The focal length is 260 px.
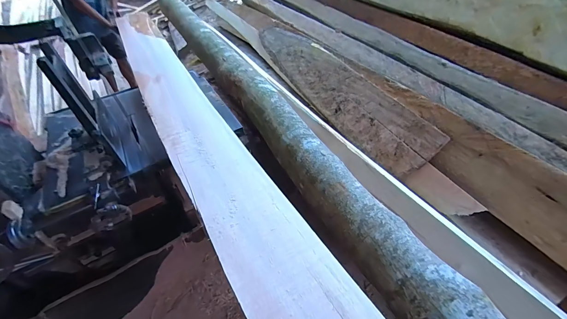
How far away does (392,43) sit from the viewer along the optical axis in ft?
4.463

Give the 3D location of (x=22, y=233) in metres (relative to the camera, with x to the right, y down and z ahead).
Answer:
(-0.855, 0.243, 0.869)

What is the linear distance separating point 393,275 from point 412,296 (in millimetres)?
59

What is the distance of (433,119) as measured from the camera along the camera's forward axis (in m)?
1.011

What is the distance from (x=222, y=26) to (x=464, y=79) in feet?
6.304

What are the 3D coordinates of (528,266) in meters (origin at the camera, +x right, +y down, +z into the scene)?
(0.719, 0.312, 0.776)

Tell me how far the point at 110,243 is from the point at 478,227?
1647 mm

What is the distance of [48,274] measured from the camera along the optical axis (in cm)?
128.2

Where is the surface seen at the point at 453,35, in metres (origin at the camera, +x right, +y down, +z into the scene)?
(0.779, -0.570, 1.215)

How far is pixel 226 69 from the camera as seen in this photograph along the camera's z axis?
1338mm

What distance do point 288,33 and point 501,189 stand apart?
1316 millimetres

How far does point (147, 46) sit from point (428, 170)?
1745mm

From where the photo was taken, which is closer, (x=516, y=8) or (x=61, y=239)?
(x=516, y=8)

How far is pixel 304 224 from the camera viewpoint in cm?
73.4

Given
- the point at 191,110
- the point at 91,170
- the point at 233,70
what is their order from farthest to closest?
the point at 233,70 → the point at 191,110 → the point at 91,170

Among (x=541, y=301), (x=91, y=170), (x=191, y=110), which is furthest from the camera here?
(x=191, y=110)

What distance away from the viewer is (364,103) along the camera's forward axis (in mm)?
1161

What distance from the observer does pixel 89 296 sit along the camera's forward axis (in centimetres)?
126.0

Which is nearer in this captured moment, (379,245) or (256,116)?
(379,245)

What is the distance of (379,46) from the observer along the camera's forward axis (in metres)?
1.381

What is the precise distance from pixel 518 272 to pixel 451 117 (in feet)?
1.720

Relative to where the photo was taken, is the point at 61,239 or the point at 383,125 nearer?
the point at 383,125

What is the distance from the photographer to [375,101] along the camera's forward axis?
1.138 metres
